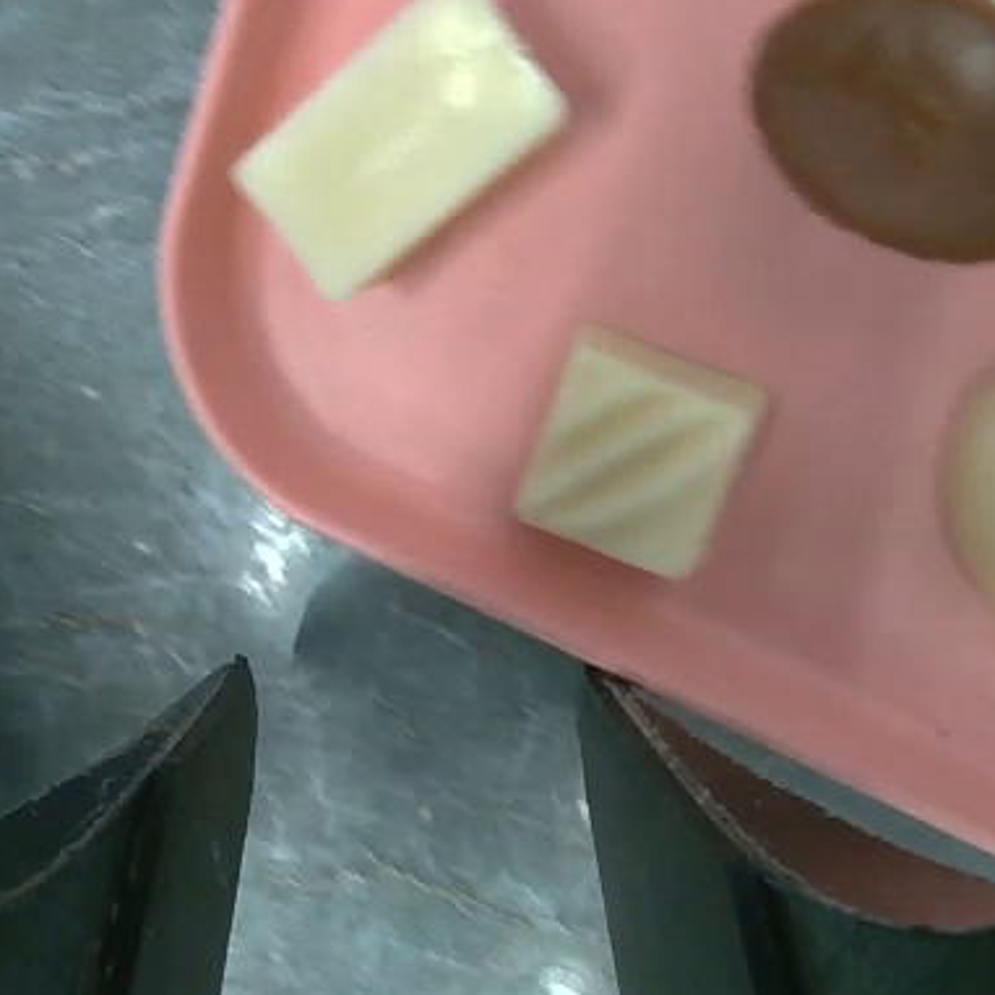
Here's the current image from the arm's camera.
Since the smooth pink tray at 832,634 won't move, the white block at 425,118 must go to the right in the image to meet it.
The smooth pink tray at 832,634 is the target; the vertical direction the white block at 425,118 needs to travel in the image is down.
